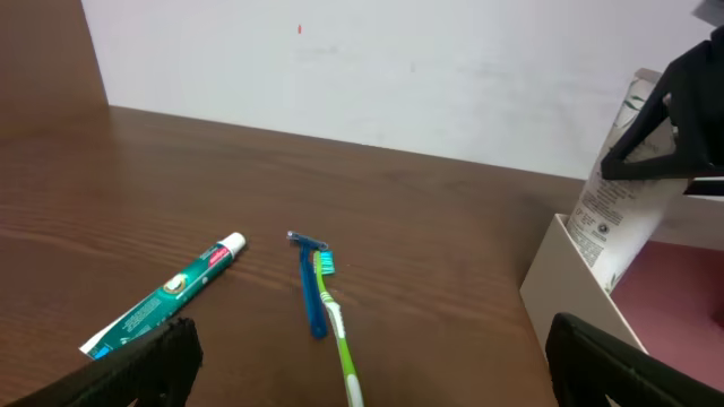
- If you cropped rows off the top of the photo one at a time, which of the white cap located at (x=234, y=241) or the teal toothpaste tube would disappear first?
- The white cap.
- In normalised coordinates running from -1 at the left edge to +1 at the right edge, is the teal toothpaste tube's horizontal coordinate negative or positive?
- Negative.
- If the image were cropped to keep only x >= width / 2, would the teal toothpaste tube be cut out?
- Yes.
